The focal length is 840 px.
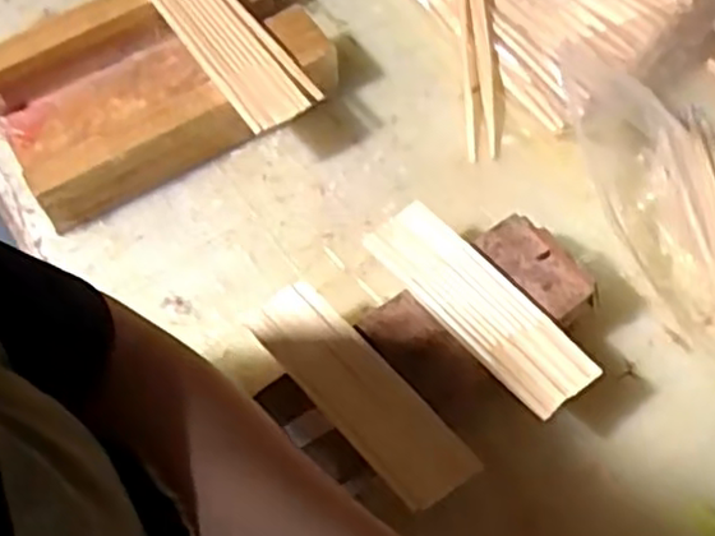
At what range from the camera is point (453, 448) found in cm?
53.1

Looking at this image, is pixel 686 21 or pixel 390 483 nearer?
pixel 390 483

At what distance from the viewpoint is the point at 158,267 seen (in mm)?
671

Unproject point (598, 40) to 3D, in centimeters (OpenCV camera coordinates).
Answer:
(19.5, -18.5, 69.7)

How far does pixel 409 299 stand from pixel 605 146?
0.24m

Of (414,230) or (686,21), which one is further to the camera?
(686,21)

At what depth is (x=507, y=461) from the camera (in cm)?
58.0

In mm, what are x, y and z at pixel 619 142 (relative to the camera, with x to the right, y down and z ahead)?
(218, -105, 716)

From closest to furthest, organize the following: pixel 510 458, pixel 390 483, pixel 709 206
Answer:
1. pixel 390 483
2. pixel 510 458
3. pixel 709 206

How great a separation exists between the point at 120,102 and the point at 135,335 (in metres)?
0.38

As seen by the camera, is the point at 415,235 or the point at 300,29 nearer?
the point at 415,235

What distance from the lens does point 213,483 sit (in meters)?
0.40

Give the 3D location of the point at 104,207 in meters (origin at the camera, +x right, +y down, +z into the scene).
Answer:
(-0.213, -0.051, 0.693)

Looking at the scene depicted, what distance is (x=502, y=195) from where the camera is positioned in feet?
2.25

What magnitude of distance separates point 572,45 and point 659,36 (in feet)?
0.22

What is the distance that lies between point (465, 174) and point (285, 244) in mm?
162

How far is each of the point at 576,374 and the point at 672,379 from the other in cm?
11.4

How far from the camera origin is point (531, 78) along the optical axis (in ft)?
2.38

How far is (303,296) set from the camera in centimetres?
58.9

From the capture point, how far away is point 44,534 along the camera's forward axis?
0.25 m

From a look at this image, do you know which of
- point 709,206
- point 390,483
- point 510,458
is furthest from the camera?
point 709,206

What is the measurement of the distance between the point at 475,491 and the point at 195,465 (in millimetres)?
250

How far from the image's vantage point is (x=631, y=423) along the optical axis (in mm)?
610
